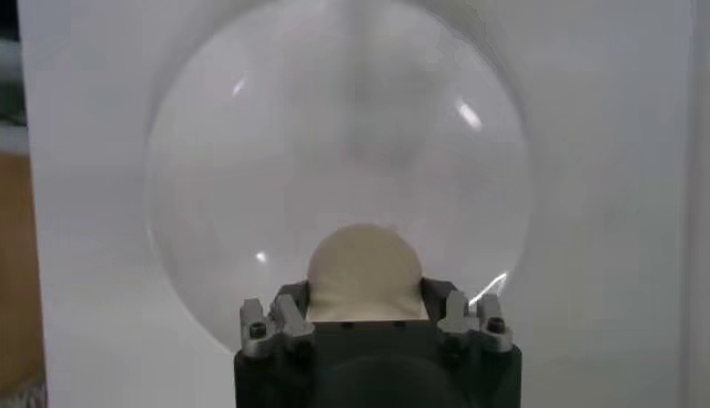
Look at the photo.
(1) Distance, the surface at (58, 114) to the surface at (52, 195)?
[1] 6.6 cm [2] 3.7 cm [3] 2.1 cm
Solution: 1
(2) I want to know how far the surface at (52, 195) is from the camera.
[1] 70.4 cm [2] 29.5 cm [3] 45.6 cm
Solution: 2
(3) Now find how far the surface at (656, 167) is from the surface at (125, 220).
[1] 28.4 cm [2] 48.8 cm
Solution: 2
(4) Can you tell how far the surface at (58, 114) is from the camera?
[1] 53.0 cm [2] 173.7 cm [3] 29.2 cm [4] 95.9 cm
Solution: 3
